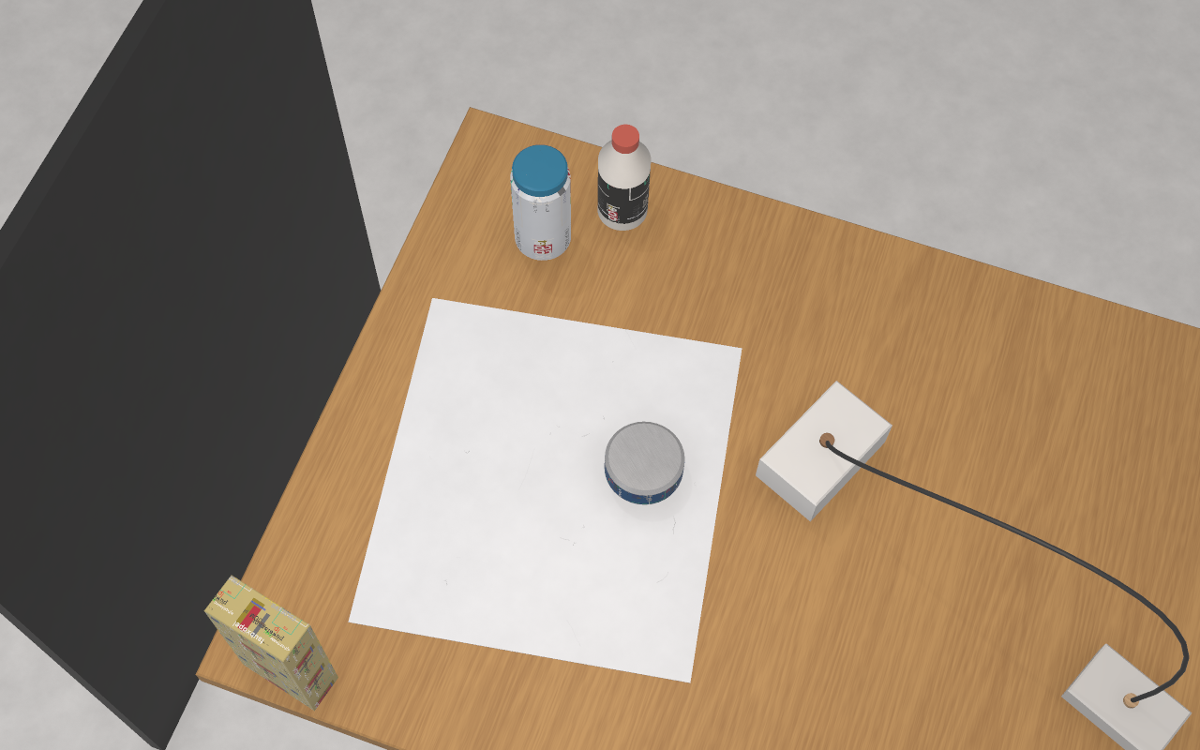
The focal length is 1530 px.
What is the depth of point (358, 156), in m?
2.566
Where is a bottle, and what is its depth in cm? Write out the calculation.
Pixel: (623, 180)
Edge pixels: (598, 176), (649, 178)
Apparent size = √((649 − 598)² + (178 − 176)²) = 51 px
True size ≈ 5.6 cm
Depth = focal length × true size / apparent size = 1530 × 5.6 / 51 = 168.0 cm
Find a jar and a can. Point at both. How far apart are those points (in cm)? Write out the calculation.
Jar: pixel (541, 202), depth ≈ 164.9 cm
Can: pixel (644, 462), depth ≈ 161.7 cm
Gap in the image plane ≈ 30.0 cm
Depth gap = 164.9 − 161.7 = 3.2 cm
Straight-line distance = √(gap in the image plane² + depth gap²) = √(30.0² + 3.2²) = 30.2 cm
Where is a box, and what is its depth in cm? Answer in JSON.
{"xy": [272, 642], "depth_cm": 137.8}
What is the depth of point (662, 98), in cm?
262.5
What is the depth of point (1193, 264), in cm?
249.0
